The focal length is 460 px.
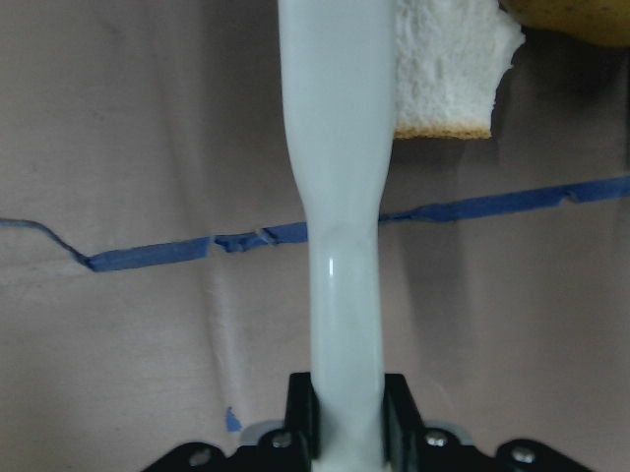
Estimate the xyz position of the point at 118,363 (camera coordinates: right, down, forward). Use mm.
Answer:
(-101, 64, 233)

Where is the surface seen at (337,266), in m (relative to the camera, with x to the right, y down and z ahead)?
(0.006, 0.009, 0.145)

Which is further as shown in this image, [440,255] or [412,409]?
[440,255]

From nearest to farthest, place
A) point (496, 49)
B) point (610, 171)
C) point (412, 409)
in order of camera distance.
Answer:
point (412, 409) → point (496, 49) → point (610, 171)

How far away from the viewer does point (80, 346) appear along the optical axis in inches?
9.07

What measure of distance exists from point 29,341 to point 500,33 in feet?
0.852

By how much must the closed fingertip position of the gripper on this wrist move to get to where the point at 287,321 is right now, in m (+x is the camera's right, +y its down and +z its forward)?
(-0.027, -0.015, 0.070)

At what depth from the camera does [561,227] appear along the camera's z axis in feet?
0.735

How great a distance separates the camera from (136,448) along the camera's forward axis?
0.798 feet

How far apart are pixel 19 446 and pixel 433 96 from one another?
10.67 inches

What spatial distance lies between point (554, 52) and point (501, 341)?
142mm

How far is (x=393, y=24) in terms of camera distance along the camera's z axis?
0.475 ft

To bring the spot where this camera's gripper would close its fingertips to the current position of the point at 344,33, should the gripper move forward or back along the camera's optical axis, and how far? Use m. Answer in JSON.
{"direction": "back", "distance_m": 0.019}

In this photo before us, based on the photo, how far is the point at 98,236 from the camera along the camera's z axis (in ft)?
0.718

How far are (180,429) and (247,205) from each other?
126 mm

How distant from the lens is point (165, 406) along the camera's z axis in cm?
23.9

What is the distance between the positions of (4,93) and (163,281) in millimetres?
110

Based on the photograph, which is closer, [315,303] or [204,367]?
[315,303]

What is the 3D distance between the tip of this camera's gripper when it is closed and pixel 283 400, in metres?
0.090

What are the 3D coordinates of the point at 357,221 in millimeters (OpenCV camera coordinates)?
(13, -5, 146)

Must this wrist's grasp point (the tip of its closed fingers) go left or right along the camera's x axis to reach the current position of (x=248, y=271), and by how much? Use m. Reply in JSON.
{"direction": "left", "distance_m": 0.046}

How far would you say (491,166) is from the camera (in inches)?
8.54

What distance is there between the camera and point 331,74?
0.469 feet

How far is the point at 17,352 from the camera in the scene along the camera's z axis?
0.755 ft

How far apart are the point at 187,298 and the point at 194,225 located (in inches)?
1.46

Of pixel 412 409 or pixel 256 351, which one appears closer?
pixel 412 409

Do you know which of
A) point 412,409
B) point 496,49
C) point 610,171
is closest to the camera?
point 412,409
